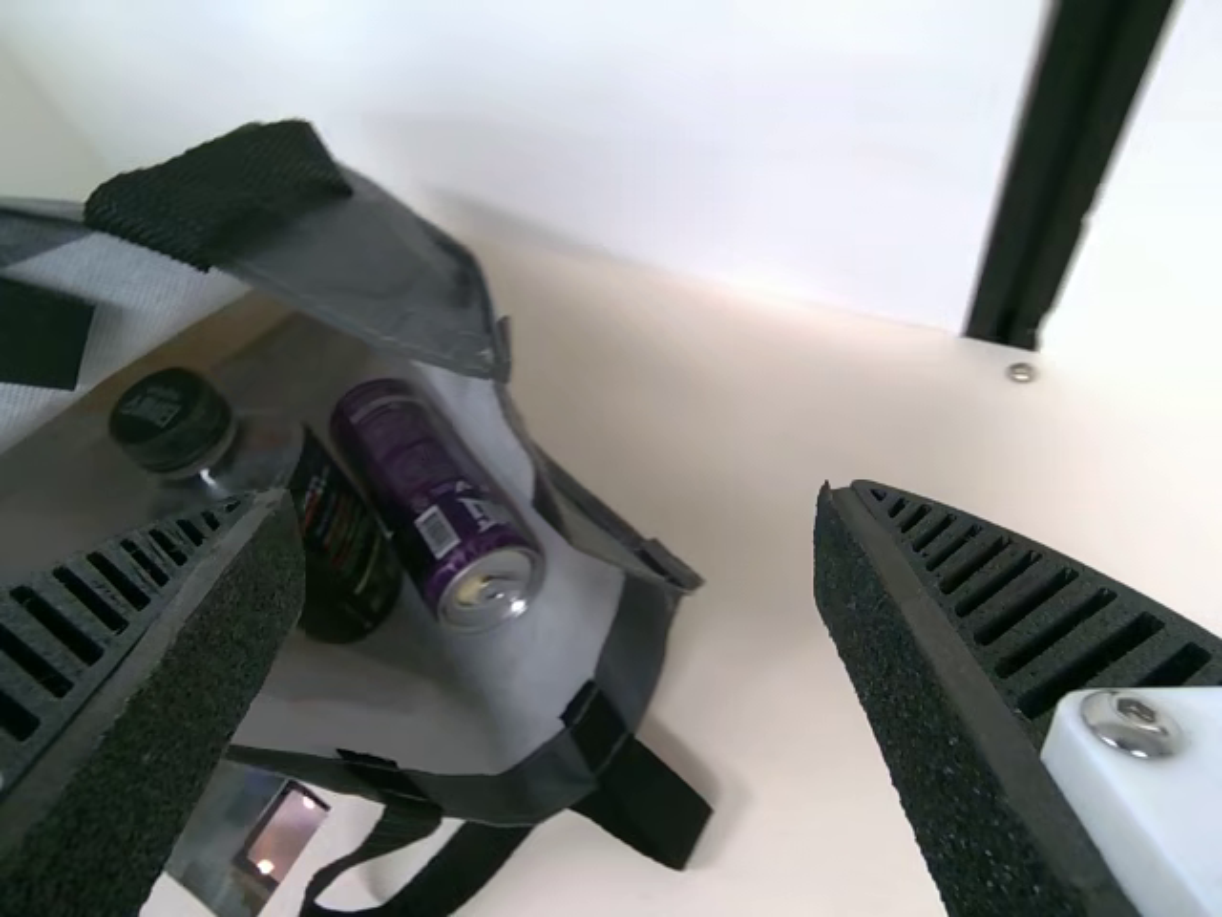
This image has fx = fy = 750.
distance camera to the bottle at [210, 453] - 29.8 centimetres
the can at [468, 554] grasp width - 5.5 centimetres
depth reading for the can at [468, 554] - 33.6 centimetres
